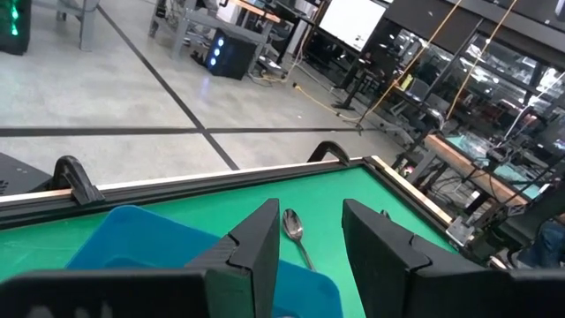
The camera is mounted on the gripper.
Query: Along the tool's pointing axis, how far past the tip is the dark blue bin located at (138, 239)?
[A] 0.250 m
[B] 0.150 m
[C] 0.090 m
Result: [B] 0.150 m
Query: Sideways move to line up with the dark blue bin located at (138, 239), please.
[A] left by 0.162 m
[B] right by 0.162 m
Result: [A] left by 0.162 m
